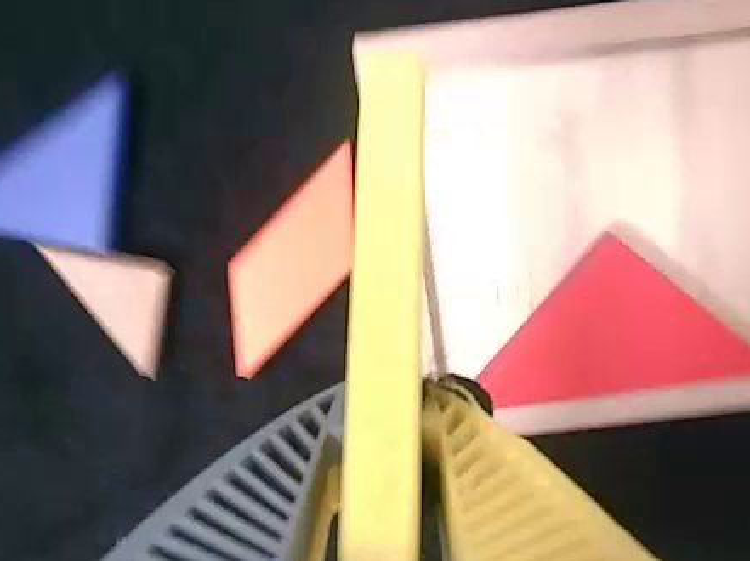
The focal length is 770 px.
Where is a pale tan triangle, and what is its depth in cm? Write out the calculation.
Pixel: (116, 305)
Opposite edges: (92, 315), (159, 260)
Span in the image = √((159 − 92)² + (315 − 260)²) = 87 px
Real span ≈ 2.4 cm
Distance from the camera = focal length × real span / span in the image = 770 × 2.4 / 87 = 21.2 cm
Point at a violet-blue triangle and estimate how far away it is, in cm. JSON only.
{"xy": [43, 181], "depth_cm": 20.9}
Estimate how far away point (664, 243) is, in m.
0.22
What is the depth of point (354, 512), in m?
0.10
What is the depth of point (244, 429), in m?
0.24
